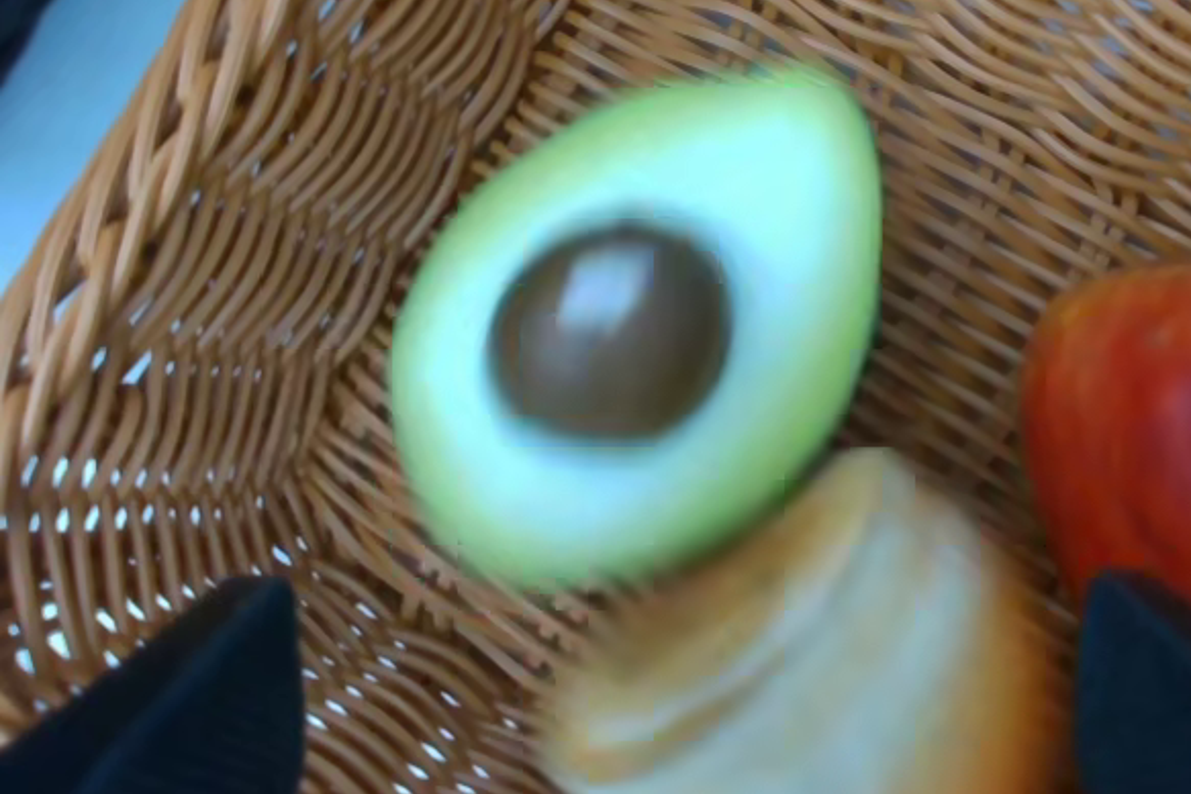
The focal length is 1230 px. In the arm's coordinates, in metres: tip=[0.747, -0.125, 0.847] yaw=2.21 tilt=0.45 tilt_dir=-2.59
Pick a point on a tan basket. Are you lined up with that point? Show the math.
Tan basket: at (1059, 11)
Going straight down, the gripper lands at: (669, 565)
Error right in the picture ≈ 0.064 m
Error up in the picture ≈ 0.084 m
Picture right, in the arm's axes = (cos(yaw), sin(yaw)) = (cos(2.21), sin(2.21)) = (-0.597, 0.803)
Picture up, in the arm's axes = (-sin(yaw), cos(yaw)) = (-0.803, -0.597)
Move = error right * picture right + error up * picture up = 0.064 * (-0.597, 0.803) + 0.084 * (-0.803, -0.597) = (-0.106, 0.001) m
New position = tip + move = (0.747, -0.125) + (-0.106, 0.001) = (0.641, -0.124) m
Distance to move = sqrt((-0.106)^2 + 0.001^2) = 0.106 m
Lined up (within 0.02 m)? 0.106 >= 0.02, so no
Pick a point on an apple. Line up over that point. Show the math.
Apple: at (1165, 382)
Going straight down, the gripper lands at: (669, 565)
Error right in the picture ≈ 0.059 m
Error up in the picture ≈ 0.024 m
Picture right, in the arm's axes = (cos(yaw), sin(yaw)) = (cos(2.21), sin(2.21)) = (-0.597, 0.803)
Picture up, in the arm's axes = (-sin(yaw), cos(yaw)) = (-0.803, -0.597)
Move = error right * picture right + error up * picture up = 0.059 * (-0.597, 0.803) + 0.024 * (-0.803, -0.597) = (-0.054, 0.033) m
New position = tip + move = (0.747, -0.125) + (-0.054, 0.033) = (0.693, -0.092) m
Distance to move = sqrt((-0.054)^2 + 0.033^2) = 0.063 m
Lined up to begin with (within 0.02 m)? 0.063 >= 0.02, so no
